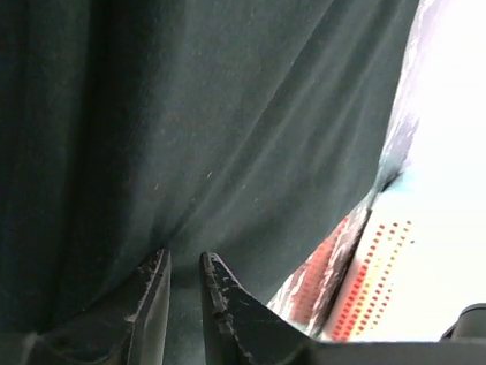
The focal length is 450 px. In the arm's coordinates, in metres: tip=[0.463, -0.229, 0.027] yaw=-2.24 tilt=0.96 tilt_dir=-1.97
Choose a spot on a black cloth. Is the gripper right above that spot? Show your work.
Black cloth: at (182, 84)
Going straight down, the gripper lands at: (168, 256)
Gap right in the picture ≈ 0.001 m
Gap up in the picture ≈ 0.061 m
Picture right, in the arm's axes = (cos(yaw), sin(yaw)) = (cos(-2.24), sin(-2.24)) = (-0.620, -0.784)
Picture up, in the arm's axes = (-sin(yaw), cos(yaw)) = (0.784, -0.620)
Move = gap right · picture right + gap up · picture up = 0.001 · (-0.620, -0.784) + 0.061 · (0.784, -0.620) = (0.047, -0.039) m
Goal = tip + move = (0.463, -0.229) + (0.047, -0.039) = (0.510, -0.268) m
Distance to move = √(0.047² + (-0.039)²) = 0.061 m
Lined up (within 0.02 m)? 0.061 ≥ 0.02, so no
